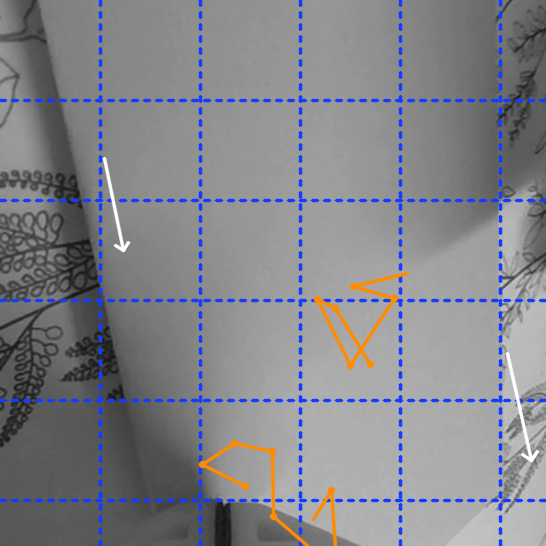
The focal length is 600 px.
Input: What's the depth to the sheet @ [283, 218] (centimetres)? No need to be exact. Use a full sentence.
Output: The sheet @ [283, 218] appears at a camera distance of 10 cm.
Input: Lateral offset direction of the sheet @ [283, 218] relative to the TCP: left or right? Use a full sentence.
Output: Relative to my fingers, the sheet @ [283, 218] is on my right.
